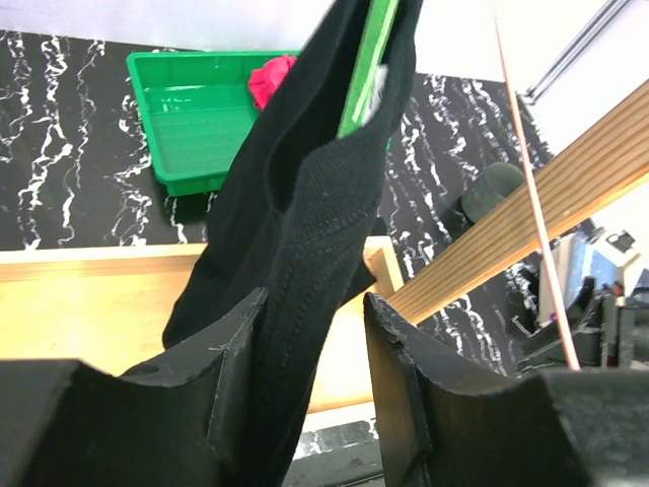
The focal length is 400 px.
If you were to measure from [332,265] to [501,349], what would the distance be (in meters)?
0.59

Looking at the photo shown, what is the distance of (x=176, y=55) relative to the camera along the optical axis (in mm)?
625

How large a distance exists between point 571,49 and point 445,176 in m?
0.51

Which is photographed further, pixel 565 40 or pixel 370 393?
pixel 565 40

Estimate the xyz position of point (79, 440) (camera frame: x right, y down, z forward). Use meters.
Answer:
(-0.019, 0.015, 0.030)

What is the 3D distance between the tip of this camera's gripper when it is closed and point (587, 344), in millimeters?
360

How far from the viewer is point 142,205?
1.825 ft

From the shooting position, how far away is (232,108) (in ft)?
2.25

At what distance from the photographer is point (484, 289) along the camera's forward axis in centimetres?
65.9

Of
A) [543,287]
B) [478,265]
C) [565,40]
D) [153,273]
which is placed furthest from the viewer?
[565,40]

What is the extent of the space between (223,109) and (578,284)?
0.65 meters

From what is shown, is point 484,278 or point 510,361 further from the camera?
point 510,361

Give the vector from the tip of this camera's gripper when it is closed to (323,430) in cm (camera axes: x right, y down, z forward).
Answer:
(-0.1, 20.7, 33.6)

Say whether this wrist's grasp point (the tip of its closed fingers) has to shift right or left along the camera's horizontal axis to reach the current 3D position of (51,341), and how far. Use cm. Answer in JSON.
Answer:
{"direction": "left", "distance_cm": 30.9}

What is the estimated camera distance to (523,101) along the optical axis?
3.224 feet

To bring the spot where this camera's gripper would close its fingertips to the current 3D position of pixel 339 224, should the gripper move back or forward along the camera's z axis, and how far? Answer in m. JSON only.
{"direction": "back", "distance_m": 0.040}

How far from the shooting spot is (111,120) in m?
0.61

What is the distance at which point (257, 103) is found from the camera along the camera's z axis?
0.69 m

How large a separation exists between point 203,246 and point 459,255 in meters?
0.31

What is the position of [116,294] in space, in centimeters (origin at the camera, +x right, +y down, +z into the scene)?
(-25.9, 5.9, 48.4)

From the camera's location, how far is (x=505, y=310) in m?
0.65

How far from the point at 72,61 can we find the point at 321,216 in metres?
0.73

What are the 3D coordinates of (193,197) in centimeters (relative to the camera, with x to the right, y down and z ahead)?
(-19.7, -7.4, 58.5)

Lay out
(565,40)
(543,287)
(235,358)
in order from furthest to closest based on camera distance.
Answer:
(565,40), (543,287), (235,358)

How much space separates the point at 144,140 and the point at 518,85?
36.36 inches

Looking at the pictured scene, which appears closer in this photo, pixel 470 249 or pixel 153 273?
pixel 470 249

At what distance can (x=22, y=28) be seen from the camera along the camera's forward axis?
2.088ft
